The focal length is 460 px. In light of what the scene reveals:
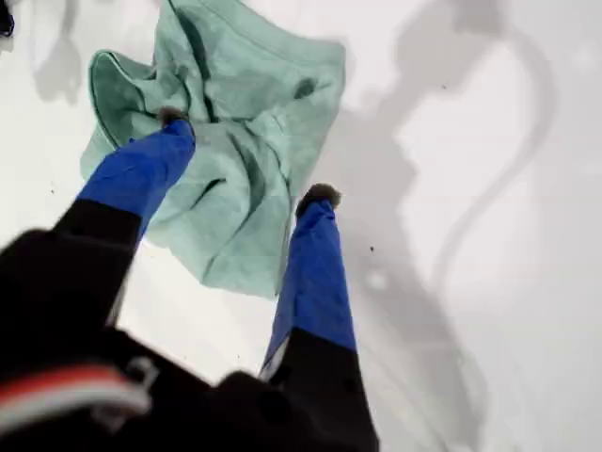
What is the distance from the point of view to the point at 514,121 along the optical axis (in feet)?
0.827

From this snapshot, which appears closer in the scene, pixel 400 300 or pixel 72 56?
pixel 400 300

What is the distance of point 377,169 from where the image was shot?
0.955 ft

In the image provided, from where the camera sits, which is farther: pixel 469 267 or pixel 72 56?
pixel 72 56

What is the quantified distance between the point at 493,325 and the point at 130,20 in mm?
332

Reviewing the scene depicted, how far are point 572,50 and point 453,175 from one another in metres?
0.084

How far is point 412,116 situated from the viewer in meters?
0.273

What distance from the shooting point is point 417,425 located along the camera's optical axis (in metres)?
0.305

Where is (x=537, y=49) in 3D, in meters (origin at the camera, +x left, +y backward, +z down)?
(-0.125, -0.242, -0.092)

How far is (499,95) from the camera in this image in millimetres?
253

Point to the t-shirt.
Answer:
[244,85]

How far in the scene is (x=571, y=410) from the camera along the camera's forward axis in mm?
266

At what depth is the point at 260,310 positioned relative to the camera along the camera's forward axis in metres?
0.344

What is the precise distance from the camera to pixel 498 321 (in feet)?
0.900

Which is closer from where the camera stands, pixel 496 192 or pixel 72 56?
pixel 496 192

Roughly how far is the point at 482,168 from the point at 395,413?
0.170 metres

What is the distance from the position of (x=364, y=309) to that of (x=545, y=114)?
15.6cm

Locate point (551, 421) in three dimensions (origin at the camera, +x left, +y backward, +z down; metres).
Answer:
(-0.148, -0.272, 0.114)
